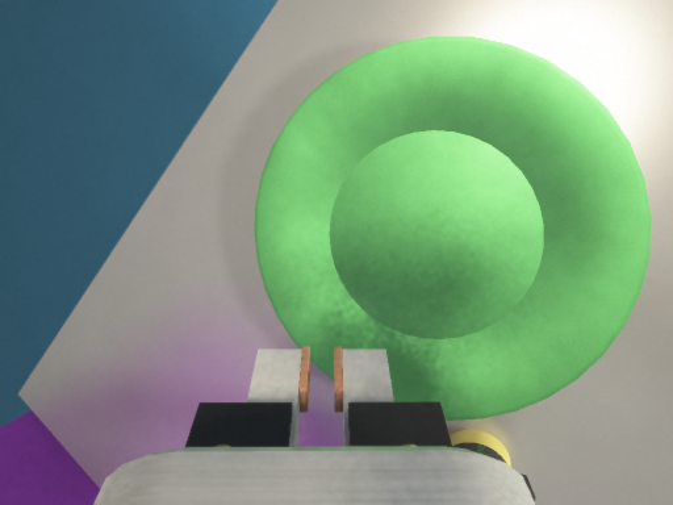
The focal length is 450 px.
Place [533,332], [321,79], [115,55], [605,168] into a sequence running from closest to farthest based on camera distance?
1. [605,168]
2. [533,332]
3. [321,79]
4. [115,55]

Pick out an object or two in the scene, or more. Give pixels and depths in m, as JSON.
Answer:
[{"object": "plate", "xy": [455, 222], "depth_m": 0.282}]

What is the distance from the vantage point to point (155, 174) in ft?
4.73

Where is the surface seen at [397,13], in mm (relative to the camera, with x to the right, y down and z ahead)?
(37, -144, 273)

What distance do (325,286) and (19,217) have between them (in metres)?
1.80

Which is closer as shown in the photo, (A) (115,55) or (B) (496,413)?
(B) (496,413)

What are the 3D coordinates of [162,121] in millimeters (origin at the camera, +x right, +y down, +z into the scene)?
(-539, -405, 1397)

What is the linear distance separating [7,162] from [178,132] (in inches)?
29.74

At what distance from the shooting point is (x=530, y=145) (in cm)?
25.6

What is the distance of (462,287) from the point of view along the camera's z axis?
288 millimetres

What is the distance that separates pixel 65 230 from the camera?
1615mm

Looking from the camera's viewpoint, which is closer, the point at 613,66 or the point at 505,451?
the point at 613,66

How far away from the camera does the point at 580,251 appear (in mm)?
256

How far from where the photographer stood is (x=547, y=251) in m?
0.27

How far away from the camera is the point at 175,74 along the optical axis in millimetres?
1351

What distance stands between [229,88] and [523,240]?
0.726 ft

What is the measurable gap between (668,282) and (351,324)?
0.19 meters

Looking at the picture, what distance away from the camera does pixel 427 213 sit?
286mm
